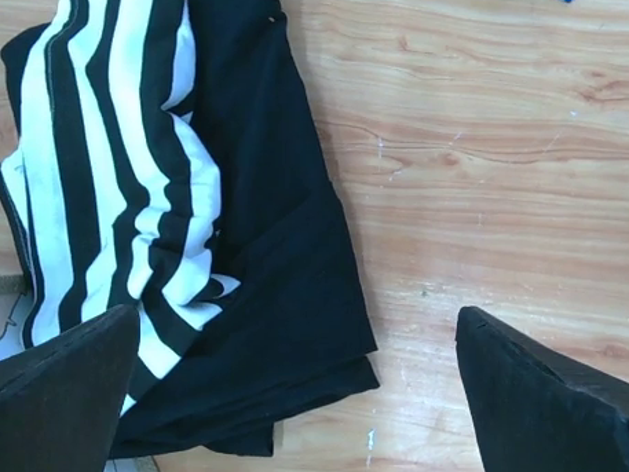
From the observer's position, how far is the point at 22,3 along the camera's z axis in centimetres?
39.2

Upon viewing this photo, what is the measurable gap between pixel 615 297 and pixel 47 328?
0.353m

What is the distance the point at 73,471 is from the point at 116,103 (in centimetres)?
24.7

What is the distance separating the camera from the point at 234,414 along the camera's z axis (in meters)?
0.329

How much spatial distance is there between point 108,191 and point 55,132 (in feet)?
0.155

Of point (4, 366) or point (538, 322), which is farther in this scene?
point (538, 322)

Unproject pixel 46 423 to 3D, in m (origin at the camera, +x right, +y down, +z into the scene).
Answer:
(-0.050, 0.035, 0.099)

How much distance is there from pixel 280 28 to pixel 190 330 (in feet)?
0.651

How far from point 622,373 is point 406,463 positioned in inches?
5.92

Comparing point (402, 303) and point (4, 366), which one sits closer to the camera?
point (4, 366)

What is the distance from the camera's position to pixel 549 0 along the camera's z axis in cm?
34.8

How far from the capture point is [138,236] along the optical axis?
0.311 meters

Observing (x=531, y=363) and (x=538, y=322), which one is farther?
(x=538, y=322)

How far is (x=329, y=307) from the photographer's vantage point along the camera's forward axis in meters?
0.333

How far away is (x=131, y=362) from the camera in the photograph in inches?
5.75

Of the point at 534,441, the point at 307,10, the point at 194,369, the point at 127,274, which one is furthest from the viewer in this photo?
the point at 307,10

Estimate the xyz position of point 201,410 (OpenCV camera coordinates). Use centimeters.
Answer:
(-6.8, 10.6, 32.1)

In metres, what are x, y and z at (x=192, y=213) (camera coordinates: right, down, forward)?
(-0.071, -0.013, 0.313)

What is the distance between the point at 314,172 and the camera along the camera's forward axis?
1.131 ft

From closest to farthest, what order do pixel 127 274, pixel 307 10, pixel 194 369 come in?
pixel 127 274
pixel 194 369
pixel 307 10

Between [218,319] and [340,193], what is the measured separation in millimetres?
116

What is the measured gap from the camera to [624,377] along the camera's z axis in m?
0.335

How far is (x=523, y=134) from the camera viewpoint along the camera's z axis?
34.8 centimetres
